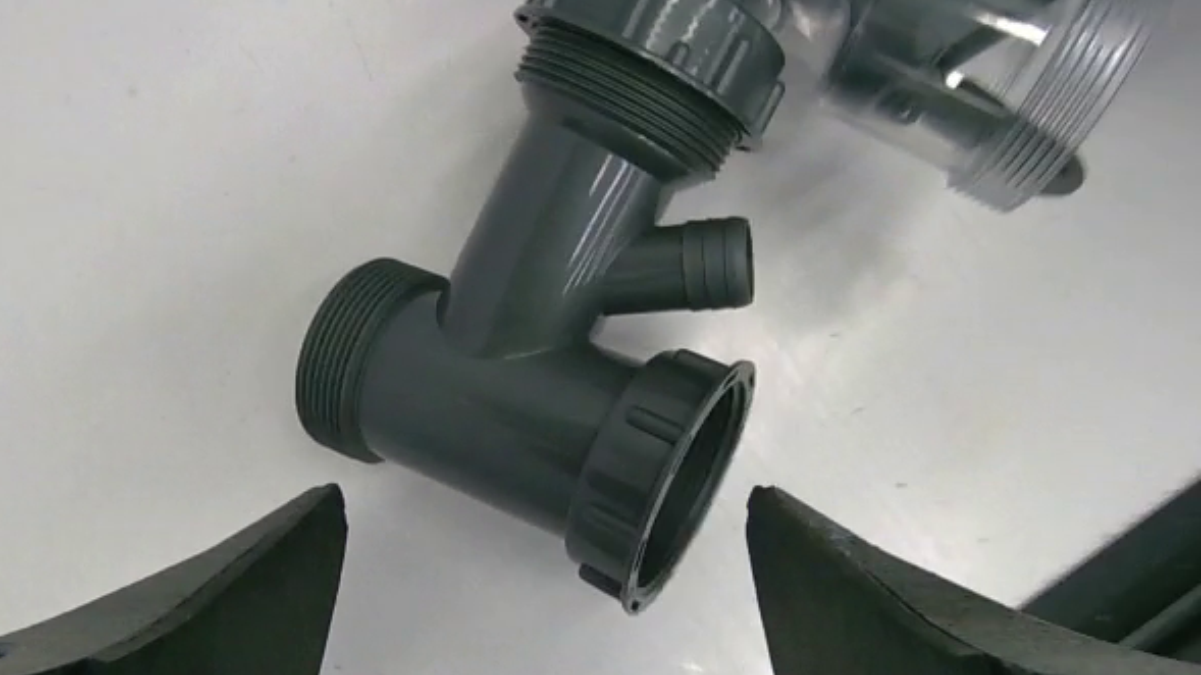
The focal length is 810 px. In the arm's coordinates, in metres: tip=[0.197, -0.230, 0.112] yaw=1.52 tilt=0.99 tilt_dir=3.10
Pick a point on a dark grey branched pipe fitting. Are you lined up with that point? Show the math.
Dark grey branched pipe fitting: pixel (474, 380)
Where the gripper would land, going straight down: (542, 506)
Offset right in the picture ≈ -0.016 m
Offset up in the picture ≈ 0.029 m
Picture right, in the arm's axes = (cos(yaw), sin(yaw)) = (cos(1.52), sin(1.52)) = (0.051, 0.999)
Picture up, in the arm's axes = (-sin(yaw), cos(yaw)) = (-0.999, 0.051)
Move = offset right × picture right + offset up × picture up = -0.016 × (0.051, 0.999) + 0.029 × (-0.999, 0.051) = (-0.030, -0.015) m
New position = tip + move = (0.197, -0.230) + (-0.030, -0.015) = (0.167, -0.245) m
Distance to move = √((-0.030)² + (-0.015)²) = 0.034 m
Lined up (within 0.02 m)? 0.034 ≥ 0.02, so no
